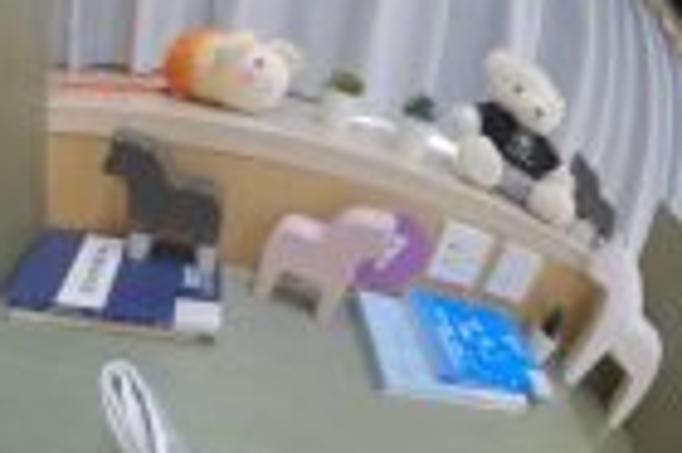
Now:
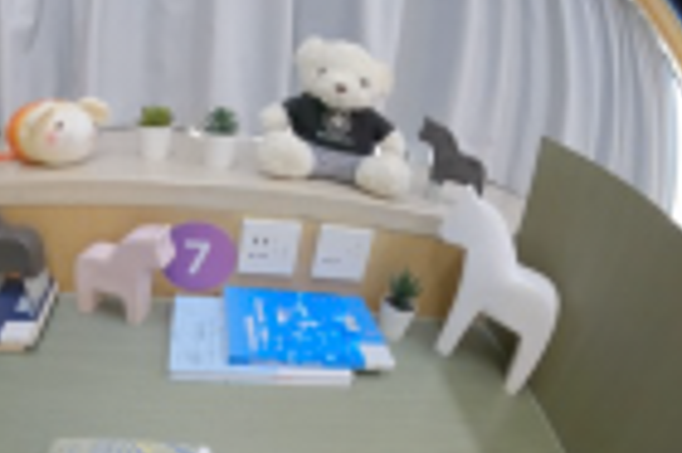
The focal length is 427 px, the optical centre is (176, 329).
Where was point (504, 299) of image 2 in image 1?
[626, 343]
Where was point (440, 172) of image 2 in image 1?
[580, 210]
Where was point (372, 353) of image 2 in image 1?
[538, 380]
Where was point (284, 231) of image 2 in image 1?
[478, 241]
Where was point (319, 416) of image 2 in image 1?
[509, 443]
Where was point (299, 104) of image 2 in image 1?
[491, 113]
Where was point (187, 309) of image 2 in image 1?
[375, 309]
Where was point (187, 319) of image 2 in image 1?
[381, 321]
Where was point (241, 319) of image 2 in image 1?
[434, 329]
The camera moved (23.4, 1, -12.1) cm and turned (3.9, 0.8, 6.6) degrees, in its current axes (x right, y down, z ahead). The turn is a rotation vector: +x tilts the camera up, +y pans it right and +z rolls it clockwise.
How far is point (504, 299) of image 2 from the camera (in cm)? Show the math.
Match in image 1: (626, 343)
Lens distortion: too large to triangulate
Depth by eye ≈ 48.5 cm
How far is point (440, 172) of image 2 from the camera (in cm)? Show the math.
Match in image 1: (580, 210)
Lens distortion: too large to triangulate
Depth by eye ≈ 58.8 cm
